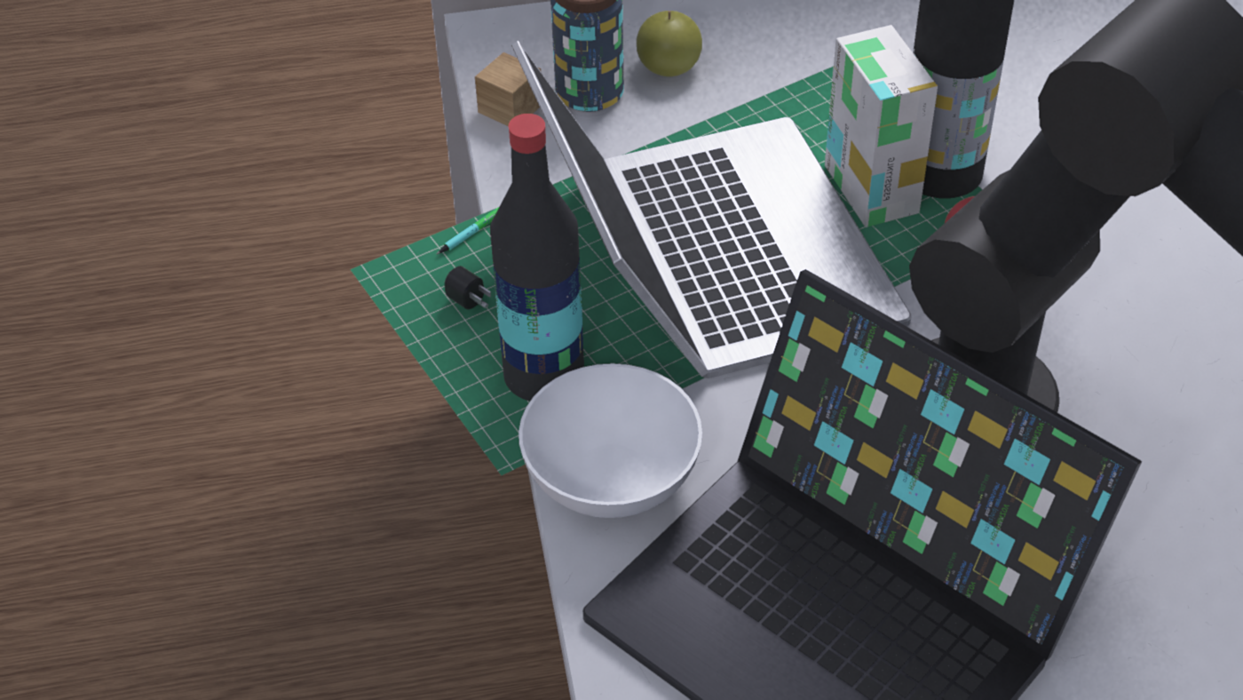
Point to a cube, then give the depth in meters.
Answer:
(504, 90), 1.896 meters

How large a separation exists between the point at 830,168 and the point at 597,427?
42.2 cm

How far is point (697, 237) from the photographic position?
1794mm

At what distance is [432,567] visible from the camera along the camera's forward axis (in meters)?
2.418

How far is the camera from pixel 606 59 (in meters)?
1.895

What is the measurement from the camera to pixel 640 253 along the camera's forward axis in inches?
66.53

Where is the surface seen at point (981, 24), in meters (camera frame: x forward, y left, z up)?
(1.685, -0.336, 0.303)

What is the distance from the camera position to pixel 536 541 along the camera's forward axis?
8.020 ft

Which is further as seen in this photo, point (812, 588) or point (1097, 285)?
point (1097, 285)

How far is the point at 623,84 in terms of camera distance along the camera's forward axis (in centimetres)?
195.5

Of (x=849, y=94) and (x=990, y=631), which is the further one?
(x=849, y=94)

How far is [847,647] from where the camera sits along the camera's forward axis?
146.9 centimetres

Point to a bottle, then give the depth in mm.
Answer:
(535, 269), 1540 mm

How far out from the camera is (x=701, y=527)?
1.554m

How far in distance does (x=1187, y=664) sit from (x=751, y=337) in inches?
19.30

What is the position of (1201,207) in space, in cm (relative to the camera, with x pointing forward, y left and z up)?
(129.1, -41.4, 10.2)

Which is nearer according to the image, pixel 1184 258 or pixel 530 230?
pixel 530 230

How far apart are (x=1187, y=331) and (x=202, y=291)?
1586 mm

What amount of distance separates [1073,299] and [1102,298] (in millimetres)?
28
